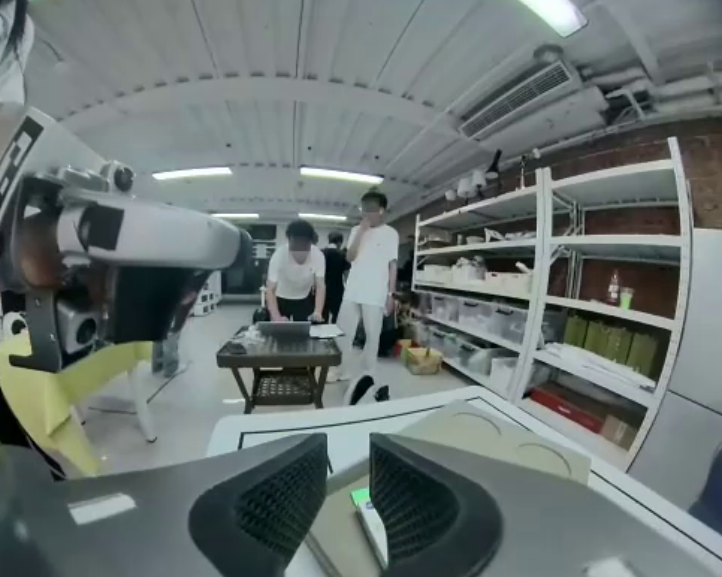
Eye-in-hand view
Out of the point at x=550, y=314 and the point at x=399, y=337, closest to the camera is the point at x=550, y=314.
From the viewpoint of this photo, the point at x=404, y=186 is 14.3 ft away.
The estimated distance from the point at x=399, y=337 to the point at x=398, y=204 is 11.2 ft.
